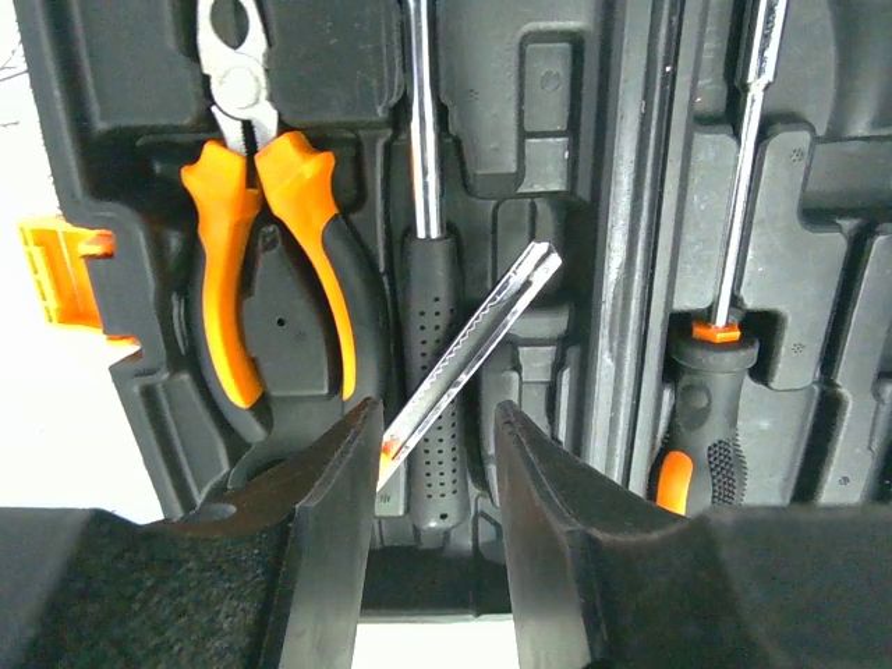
If you scanned the image starting at its right edge, which would you reach last, the screwdriver near (704, 466) or the thin metal shaft near (423, 128)?
=> The thin metal shaft
If x runs from the photo's left edge rightward, is the screwdriver near (704, 466)'s x minus the thin metal shaft near (423, 128)'s x negative?
=> No
If a horizontal line sweeps up the photo from its bottom edge, which would it touch first, the thin metal shaft near (423, 128) or the screwdriver near (704, 466)?
=> The screwdriver
